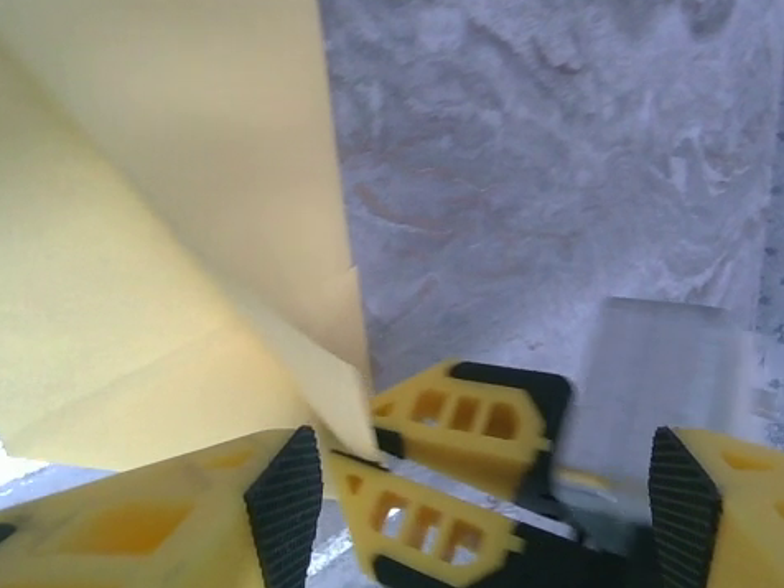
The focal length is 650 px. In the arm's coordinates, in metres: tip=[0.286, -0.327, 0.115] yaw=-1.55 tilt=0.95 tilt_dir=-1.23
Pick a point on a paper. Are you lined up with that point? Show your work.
Paper: at (147, 267)
Spot straight below the gripper: (150, 322)
Offset right in the image ≈ 0.000 m
Offset up in the image ≈ 0.013 m
Image right, in the arm's axes = (cos(yaw), sin(yaw)) = (cos(-1.55), sin(-1.55)) = (0.021, -1.000)
Image up, in the arm's axes = (-sin(yaw), cos(yaw)) = (1.000, 0.021)
Move = offset right × image right + offset up × image up = 0.000 × (0.021, -1.000) + 0.013 × (1.000, 0.021) = (0.013, 0.000) m
Target = tip + move = (0.286, -0.327) + (0.013, 0.000) = (0.299, -0.327) m
Distance to move = √(0.013² + 0.000²) = 0.013 m
Lined up (within 0.02 m)? 0.013 < 0.02, so yes
